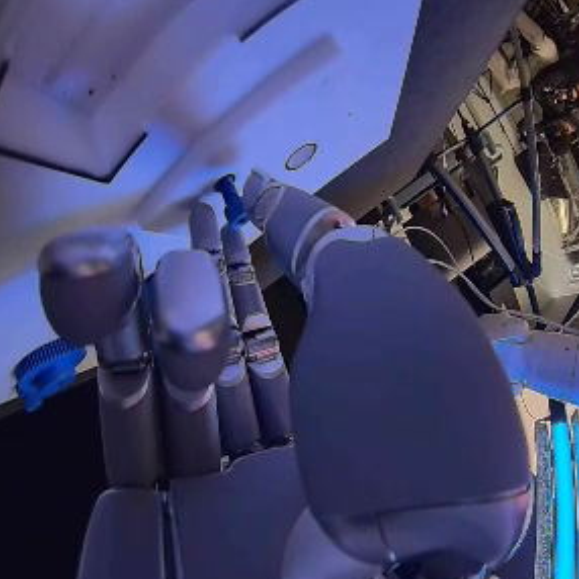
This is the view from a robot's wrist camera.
Question: Is the spot at (316, 96) more distant from the camera than 20 cm? (yes/no)
Answer: no

Question: Work out how far the spot at (195, 195) is from the camera's viewpoint.
Answer: approx. 13.0 cm

Question: How far does the spot at (282, 116) lie from the point of view of this shot?
Answer: approx. 11.5 cm

Question: What's the range from the camera to the spot at (486, 225)?
Answer: approx. 53.2 cm

Question: Estimate the camera's range to the spot at (345, 41).
Answer: approx. 9.8 cm

Question: Give me the depth of the spot at (118, 215).
Answer: approx. 11.1 cm

